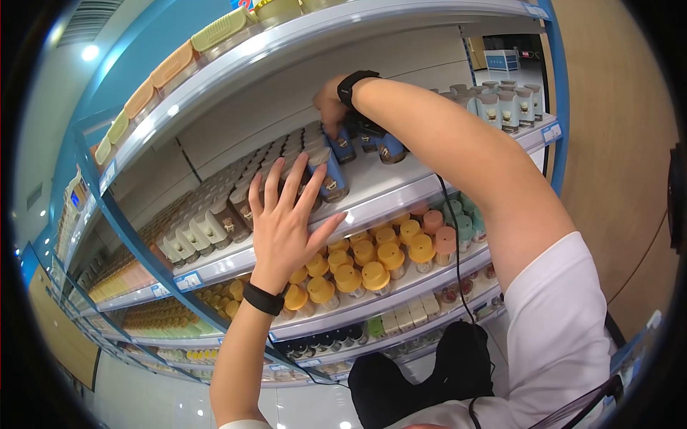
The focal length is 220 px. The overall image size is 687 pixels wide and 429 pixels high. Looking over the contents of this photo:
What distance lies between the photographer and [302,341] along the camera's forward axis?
61.5 centimetres

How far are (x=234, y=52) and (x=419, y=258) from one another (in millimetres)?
494

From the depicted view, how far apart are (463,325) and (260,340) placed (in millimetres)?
931

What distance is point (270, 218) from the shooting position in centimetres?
29.6

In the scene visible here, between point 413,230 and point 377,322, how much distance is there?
1.177 ft

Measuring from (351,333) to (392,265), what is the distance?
0.339 m

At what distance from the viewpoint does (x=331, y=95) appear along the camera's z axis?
0.978ft

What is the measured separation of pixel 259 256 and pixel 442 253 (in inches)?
14.88

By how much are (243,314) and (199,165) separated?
21.92 inches

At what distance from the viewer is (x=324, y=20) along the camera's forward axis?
18.6 cm

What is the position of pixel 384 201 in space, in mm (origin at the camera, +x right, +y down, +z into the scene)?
(51, 1, 334)

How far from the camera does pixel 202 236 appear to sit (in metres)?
0.345

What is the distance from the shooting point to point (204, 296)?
0.579m

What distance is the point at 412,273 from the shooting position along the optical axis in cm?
51.0

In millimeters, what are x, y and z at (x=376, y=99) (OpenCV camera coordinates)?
(29, -113, 227)

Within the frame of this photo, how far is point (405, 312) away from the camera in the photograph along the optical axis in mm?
629

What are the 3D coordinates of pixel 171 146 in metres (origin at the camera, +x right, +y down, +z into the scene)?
(-0.585, -0.178, 0.524)

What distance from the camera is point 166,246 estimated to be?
1.097 feet
